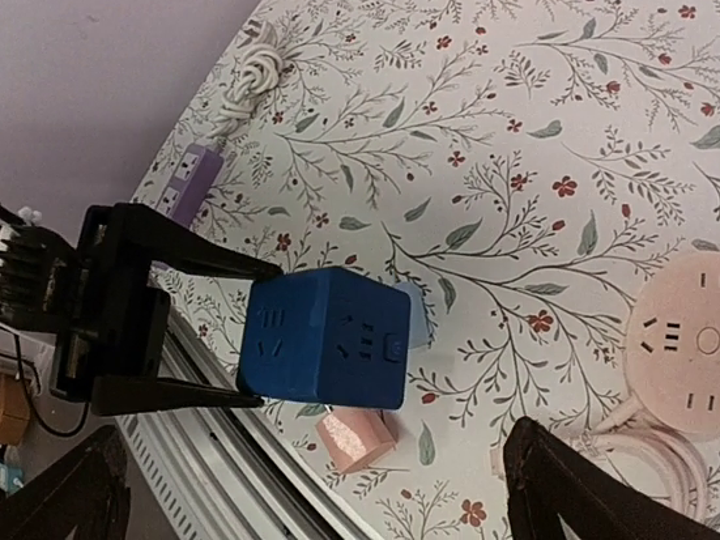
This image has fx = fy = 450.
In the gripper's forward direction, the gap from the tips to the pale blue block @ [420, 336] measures 18.1 cm.
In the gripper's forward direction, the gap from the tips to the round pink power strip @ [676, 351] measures 6.7 cm.
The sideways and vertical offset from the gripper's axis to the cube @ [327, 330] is 0.6 cm right and 2.6 cm down.
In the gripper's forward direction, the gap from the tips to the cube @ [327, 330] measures 8.1 cm.
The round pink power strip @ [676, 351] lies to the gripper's right.
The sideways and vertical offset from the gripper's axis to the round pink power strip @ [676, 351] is 19.4 cm right and 4.8 cm down.
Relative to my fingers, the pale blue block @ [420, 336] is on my right.
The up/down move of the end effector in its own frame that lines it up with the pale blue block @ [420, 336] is 11.4 cm down.
